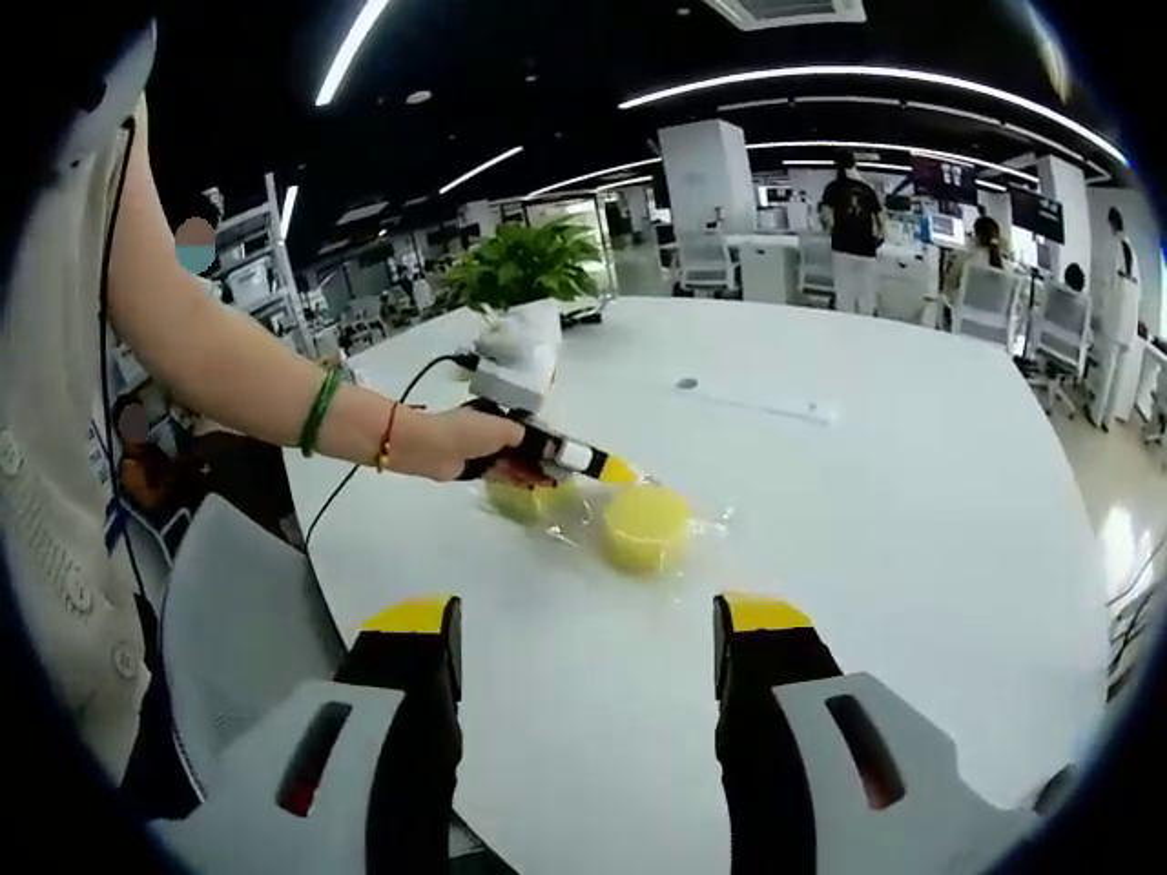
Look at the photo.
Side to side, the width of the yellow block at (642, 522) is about 7 centimeters.
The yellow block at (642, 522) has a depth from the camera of 32 centimeters.
